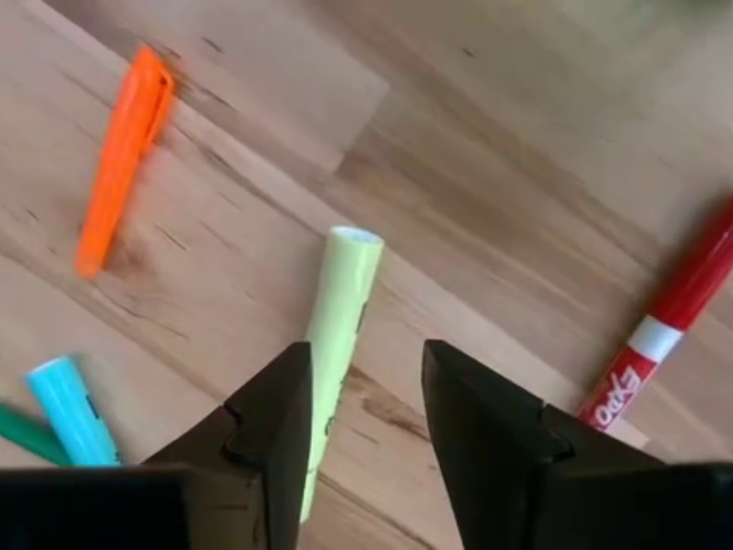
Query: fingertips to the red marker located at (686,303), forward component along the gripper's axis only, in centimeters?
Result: about 4.2 cm
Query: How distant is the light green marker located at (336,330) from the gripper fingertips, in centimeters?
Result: about 6.1 cm
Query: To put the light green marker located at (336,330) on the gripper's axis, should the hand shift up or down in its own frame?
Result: down
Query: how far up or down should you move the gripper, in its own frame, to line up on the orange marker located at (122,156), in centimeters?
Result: up: 3.4 cm
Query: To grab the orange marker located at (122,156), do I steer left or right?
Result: left
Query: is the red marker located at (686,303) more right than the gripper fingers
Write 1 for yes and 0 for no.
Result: 1
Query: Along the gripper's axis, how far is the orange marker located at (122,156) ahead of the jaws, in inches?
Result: about 3.2 in
